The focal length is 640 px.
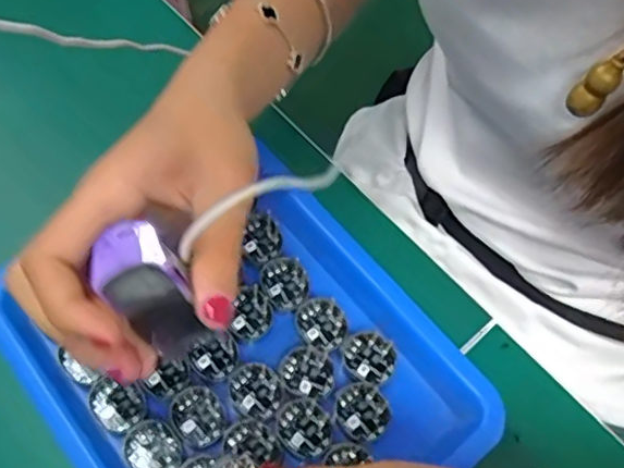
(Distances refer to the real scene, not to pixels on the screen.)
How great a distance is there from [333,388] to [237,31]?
179mm

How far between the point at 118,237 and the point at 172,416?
124 mm

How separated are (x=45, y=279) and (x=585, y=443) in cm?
26.0

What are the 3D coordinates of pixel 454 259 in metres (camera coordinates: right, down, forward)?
(0.082, 0.015, 0.372)

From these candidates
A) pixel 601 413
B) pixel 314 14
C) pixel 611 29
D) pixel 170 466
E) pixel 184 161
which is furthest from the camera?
pixel 601 413

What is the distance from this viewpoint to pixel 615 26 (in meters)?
0.202

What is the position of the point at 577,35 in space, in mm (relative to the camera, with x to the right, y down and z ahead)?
(86, -64, 212)

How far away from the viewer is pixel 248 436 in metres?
0.303

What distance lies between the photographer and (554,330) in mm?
360

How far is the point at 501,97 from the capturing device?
0.832ft

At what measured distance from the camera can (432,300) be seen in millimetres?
355

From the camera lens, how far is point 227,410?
0.308m

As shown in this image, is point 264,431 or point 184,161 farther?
point 264,431

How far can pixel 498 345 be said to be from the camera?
0.348m

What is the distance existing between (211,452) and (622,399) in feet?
0.772

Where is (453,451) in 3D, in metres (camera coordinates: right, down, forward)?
(0.065, 0.100, 0.296)

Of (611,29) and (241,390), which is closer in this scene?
(611,29)

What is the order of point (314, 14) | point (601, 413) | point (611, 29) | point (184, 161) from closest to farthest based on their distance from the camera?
1. point (611, 29)
2. point (184, 161)
3. point (314, 14)
4. point (601, 413)

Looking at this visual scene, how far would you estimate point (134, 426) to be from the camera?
0.299m

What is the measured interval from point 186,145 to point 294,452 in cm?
15.7

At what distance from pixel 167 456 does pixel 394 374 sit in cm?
11.8

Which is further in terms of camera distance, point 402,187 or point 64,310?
point 402,187

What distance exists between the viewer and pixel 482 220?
13.37 inches
